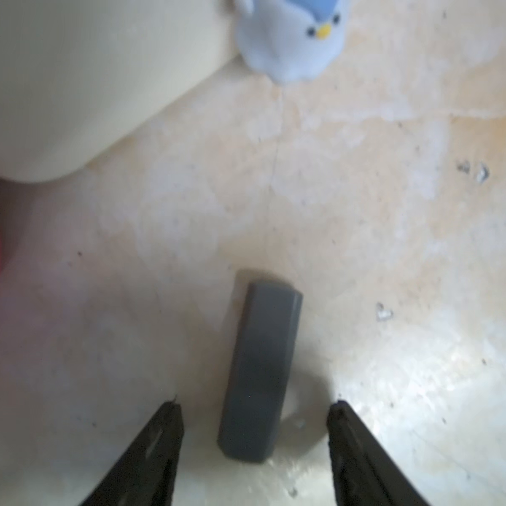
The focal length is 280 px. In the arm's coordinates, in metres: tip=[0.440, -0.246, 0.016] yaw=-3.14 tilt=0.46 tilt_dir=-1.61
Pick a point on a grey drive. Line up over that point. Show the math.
Grey drive: pixel (261, 372)
Spot straight below the gripper: (261, 414)
Gap right in the picture ≈ 0.000 m
Gap up in the picture ≈ 0.015 m
Picture right, in the arm's axes = (cos(yaw), sin(yaw)) = (cos(-3.14), sin(-3.14)) = (-1.000, -0.002)
Picture up, in the arm's axes = (-sin(yaw), cos(yaw)) = (0.002, -1.000)
Move = gap right * picture right + gap up * picture up = 0.000 * (-1.000, -0.002) + 0.015 * (0.002, -1.000) = (0.000, -0.015) m
New position = tip + move = (0.440, -0.246) + (0.000, -0.015) = (0.440, -0.261) m
Length of the move = sqrt(0.000^2 + (-0.015)^2) = 0.015 m
Lined up before moving (within 0.02 m)? 0.015 < 0.02, so yes
